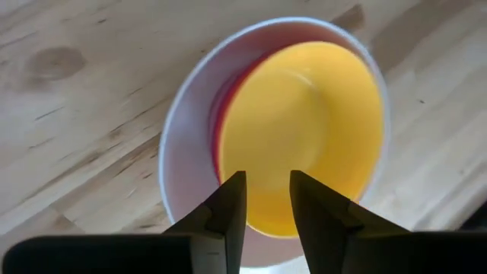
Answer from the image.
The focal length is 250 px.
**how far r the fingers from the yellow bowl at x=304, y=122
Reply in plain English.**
Measured from the fingertips, the yellow bowl at x=304, y=122 is 93mm away.

